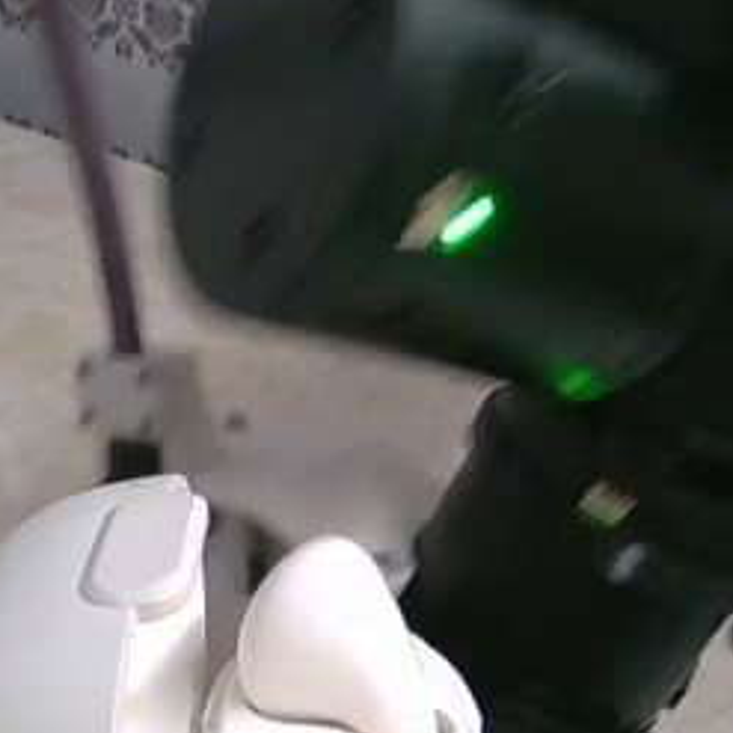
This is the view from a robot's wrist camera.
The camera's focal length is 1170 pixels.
With col = 1 - int(2 * x / width), which index would the lid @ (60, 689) get, column 1 or column 0?
Answer:
column 1
In which direction, leftward or rightward from the camera, would a sideways sweep of the earbud @ (330, 657) bring it into contact with the lid?
Answer:
leftward
